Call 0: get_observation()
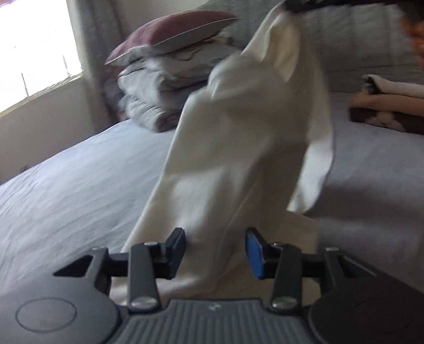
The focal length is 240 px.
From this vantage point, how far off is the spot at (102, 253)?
about 0.09 m

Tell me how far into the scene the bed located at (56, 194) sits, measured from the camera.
about 0.64 m

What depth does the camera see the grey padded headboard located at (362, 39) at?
about 0.63 m

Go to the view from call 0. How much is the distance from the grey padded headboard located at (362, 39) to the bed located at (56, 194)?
about 1.15 m

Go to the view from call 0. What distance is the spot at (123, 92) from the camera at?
about 2.00 m

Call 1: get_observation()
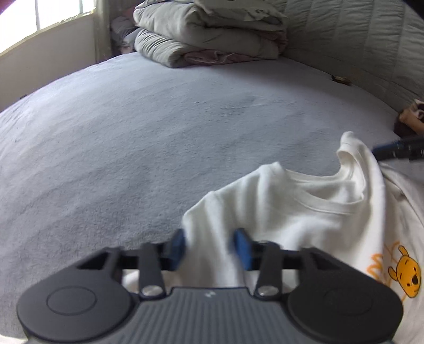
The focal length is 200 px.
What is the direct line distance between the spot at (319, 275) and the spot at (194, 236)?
about 0.11 m

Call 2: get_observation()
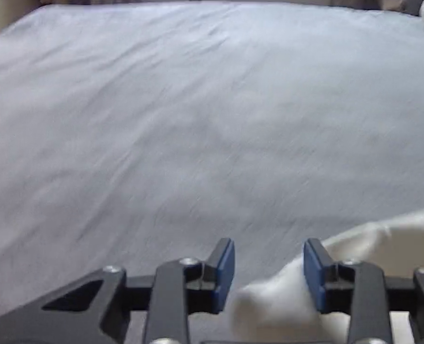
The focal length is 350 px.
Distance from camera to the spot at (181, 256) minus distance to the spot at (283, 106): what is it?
about -0.20 m

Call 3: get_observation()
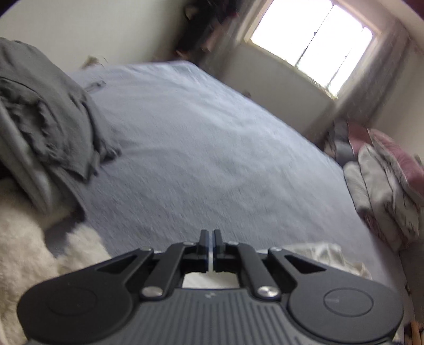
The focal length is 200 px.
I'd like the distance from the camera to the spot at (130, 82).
about 0.66 m

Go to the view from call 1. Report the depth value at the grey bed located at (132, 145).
about 0.25 m

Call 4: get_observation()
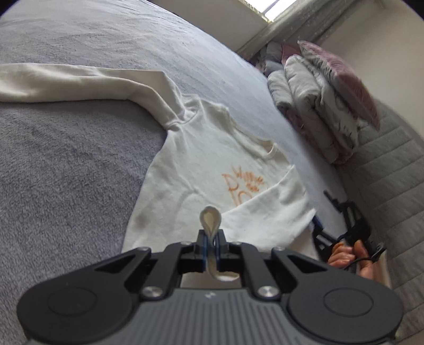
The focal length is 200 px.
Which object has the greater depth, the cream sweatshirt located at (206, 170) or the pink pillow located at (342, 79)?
the pink pillow

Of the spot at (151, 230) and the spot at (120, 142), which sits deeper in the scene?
the spot at (120, 142)

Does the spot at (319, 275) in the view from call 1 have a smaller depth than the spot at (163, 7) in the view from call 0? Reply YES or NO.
YES

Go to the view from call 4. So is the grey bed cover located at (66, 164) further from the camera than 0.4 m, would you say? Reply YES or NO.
NO

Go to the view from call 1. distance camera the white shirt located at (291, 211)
about 0.17 m

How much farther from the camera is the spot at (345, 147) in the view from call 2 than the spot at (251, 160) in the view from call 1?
0.16 m

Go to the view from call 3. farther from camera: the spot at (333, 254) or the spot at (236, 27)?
the spot at (236, 27)

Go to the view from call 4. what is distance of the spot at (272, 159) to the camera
about 0.43 m

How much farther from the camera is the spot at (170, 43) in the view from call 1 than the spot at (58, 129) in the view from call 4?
0.39 m

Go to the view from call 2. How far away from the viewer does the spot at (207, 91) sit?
about 0.53 m

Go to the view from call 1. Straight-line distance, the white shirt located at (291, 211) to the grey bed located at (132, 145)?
about 0.22 m

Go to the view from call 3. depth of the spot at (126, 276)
about 0.07 m

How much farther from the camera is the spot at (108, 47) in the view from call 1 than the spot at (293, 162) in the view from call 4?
0.84 m

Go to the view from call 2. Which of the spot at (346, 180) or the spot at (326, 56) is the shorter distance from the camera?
the spot at (346, 180)

